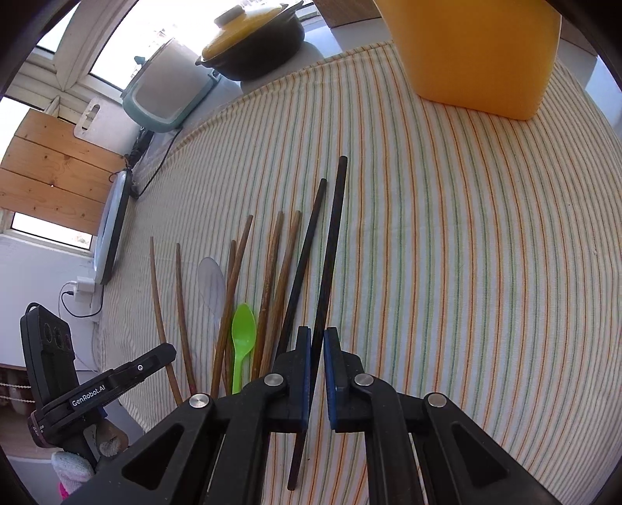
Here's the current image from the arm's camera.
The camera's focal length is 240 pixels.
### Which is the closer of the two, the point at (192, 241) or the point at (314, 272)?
the point at (314, 272)

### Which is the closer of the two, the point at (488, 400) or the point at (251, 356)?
the point at (488, 400)

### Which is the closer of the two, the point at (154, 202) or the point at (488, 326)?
the point at (488, 326)

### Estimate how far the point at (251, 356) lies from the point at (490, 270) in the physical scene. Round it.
0.18m

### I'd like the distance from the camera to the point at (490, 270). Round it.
0.11m

